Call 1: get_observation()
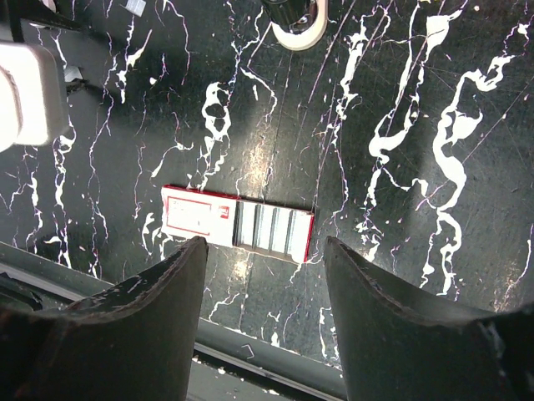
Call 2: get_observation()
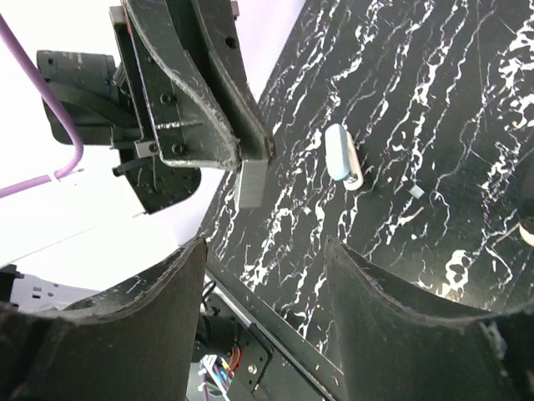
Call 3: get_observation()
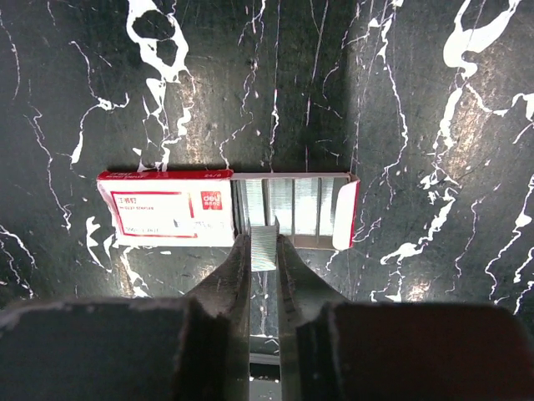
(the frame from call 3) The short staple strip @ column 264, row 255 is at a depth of 14 centimeters.
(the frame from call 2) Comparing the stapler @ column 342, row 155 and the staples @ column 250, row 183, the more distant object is the stapler.
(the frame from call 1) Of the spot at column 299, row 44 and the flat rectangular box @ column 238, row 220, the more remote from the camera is the flat rectangular box @ column 238, row 220.
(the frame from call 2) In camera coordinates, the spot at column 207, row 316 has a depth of 54 centimeters.
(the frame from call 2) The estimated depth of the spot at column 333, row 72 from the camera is 61 centimeters.
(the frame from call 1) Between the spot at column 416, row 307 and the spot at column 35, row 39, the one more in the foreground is the spot at column 416, row 307.
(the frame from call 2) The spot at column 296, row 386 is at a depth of 45 centimeters.
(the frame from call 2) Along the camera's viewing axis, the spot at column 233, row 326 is 56 centimeters out.
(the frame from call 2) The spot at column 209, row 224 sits 74 centimeters from the camera.
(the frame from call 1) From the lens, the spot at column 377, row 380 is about 8 centimeters away.
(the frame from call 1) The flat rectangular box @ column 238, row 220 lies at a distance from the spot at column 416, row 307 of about 20 centimeters.
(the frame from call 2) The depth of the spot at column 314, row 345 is 46 centimeters.
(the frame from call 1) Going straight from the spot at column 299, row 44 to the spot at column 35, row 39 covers 25 centimeters.
